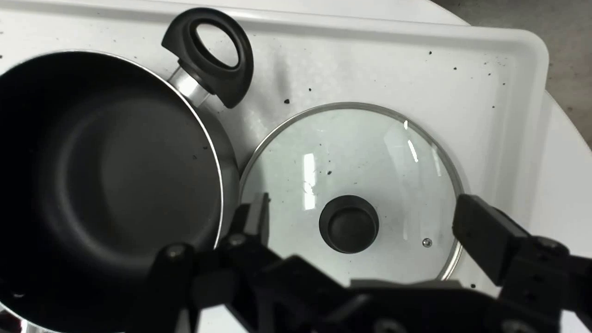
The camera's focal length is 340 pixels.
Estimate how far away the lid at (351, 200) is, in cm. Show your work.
Actual span: about 19.6 cm
Edge pixels: (351, 102), (351, 279)
Apparent span = 279 - 102 = 177 px
Depth = focal length * actual span / apparent span = 340 * 19.6 / 177 = 37.6 cm
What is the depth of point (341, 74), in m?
0.36
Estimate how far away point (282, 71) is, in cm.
36.9
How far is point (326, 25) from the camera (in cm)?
35.0
